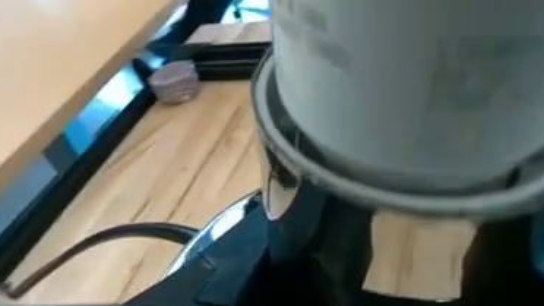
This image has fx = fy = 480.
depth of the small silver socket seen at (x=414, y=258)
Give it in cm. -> 6.0 cm.
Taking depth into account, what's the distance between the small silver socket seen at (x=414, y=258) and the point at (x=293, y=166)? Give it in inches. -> 0.8 in.
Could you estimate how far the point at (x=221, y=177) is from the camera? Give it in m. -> 0.544 m.
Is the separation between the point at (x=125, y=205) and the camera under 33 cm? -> No.
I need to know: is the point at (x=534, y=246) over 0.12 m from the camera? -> No.
